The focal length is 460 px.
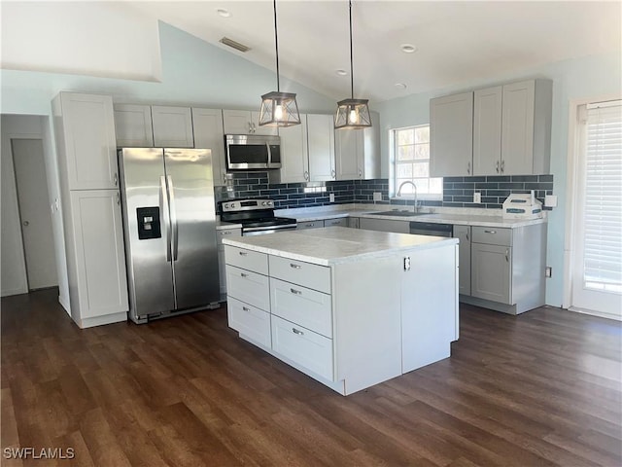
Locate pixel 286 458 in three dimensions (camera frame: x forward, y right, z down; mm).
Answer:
(2281, -124, 1125)

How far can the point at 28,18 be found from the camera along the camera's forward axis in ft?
14.7

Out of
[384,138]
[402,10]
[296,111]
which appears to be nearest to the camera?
[296,111]

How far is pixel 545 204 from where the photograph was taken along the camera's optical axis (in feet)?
14.9

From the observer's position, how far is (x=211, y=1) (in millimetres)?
4344

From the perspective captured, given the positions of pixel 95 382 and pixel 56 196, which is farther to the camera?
pixel 56 196

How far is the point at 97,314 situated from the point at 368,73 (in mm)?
4006

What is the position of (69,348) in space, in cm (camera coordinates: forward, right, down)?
(398, -211, 101)

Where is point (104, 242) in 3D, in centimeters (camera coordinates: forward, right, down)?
(455, -206, 9)

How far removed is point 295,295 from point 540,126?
298 centimetres

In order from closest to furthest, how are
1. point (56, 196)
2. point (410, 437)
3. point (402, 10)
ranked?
point (410, 437)
point (402, 10)
point (56, 196)

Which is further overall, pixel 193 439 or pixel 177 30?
pixel 177 30

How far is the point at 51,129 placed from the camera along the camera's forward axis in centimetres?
471

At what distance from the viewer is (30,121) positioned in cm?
601

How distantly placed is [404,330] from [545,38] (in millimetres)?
2855

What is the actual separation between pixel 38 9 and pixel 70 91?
981 millimetres

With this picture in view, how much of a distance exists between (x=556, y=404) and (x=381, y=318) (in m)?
1.13

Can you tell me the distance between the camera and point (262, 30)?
189 inches

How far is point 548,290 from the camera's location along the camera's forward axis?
465 cm

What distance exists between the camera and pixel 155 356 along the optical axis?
3734 millimetres

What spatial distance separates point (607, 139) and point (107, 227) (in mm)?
4790

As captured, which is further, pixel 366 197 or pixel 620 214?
pixel 366 197

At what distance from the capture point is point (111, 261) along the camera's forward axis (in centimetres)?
461
